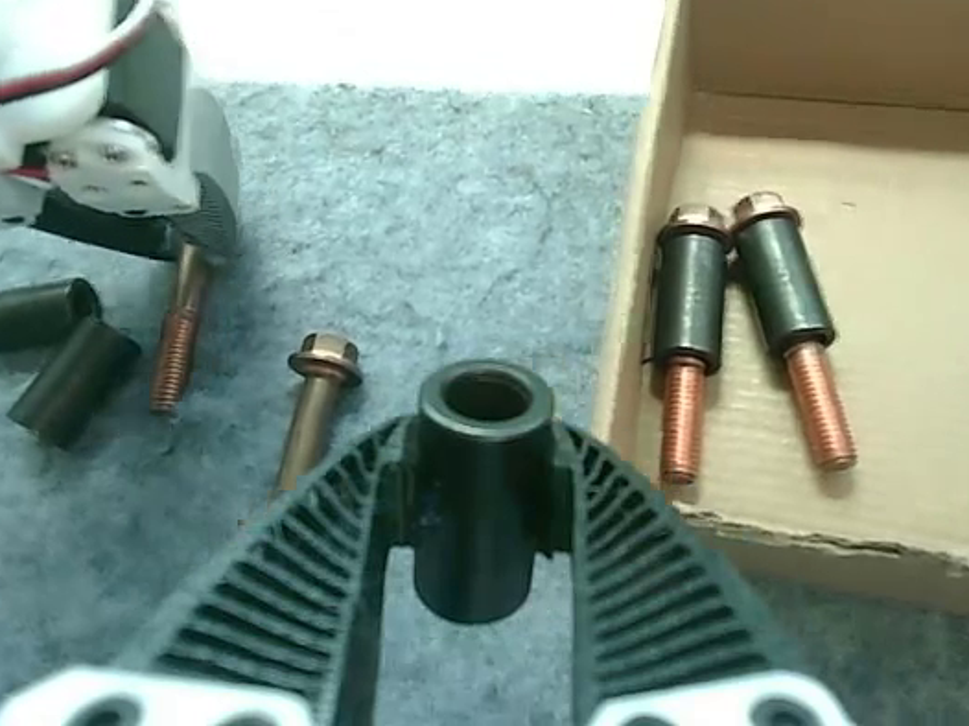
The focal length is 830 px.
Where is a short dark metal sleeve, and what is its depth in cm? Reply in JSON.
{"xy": [17, 319], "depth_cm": 23.8}
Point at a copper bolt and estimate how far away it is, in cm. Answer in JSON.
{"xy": [181, 321], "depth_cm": 23.6}
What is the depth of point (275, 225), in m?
0.26
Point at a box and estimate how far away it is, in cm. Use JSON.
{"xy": [914, 109], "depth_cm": 26.0}
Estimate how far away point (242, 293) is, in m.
0.25
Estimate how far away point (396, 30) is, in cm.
30.7
